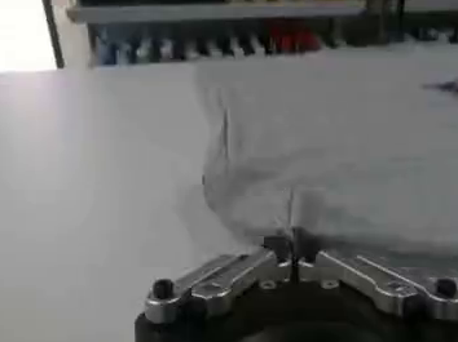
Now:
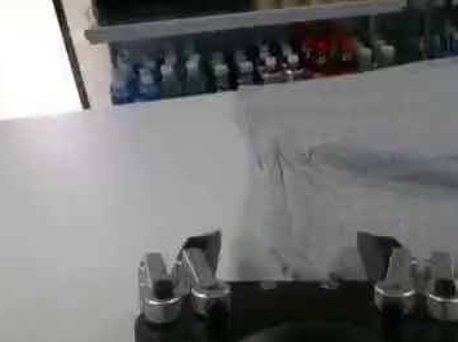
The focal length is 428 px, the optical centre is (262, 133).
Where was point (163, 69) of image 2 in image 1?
[139, 51]
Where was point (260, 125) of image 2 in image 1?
[212, 86]
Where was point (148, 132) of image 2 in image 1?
[123, 86]
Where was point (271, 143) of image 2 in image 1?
[218, 98]
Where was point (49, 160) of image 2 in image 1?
[44, 101]
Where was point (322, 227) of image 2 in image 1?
[245, 148]
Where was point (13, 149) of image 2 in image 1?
[13, 92]
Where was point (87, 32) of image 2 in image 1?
[68, 12]
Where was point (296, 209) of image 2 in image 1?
[229, 137]
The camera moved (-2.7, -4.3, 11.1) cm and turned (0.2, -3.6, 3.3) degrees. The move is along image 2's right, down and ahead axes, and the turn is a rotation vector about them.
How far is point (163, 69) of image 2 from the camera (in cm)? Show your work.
Match in image 1: (139, 51)
Lens distortion: small
Corrected for the turn = (139, 51) rotated by (-0.2, 3.6, -3.3) degrees = (163, 60)
Shift in y = 60 - 69 = -9 px, too small to triangulate
Depth by eye: about 117.9 cm
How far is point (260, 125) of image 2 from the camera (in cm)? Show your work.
Match in image 1: (212, 86)
Lens distortion: small
Corrected for the turn = (212, 86) rotated by (-0.2, 3.6, -3.3) degrees = (237, 90)
Shift in y = 90 - 125 = -35 px
Pixels from centre = 90 - 133 = -43 px
Depth = (focal length * move down - pixels from centre * move ahead) / shift = (428 * (-4.3) - (-43) * 11.1) / (-35) = (-1840.4 - (-477.3)) / (-35) = -1363.1 / (-35) = 38.9 cm
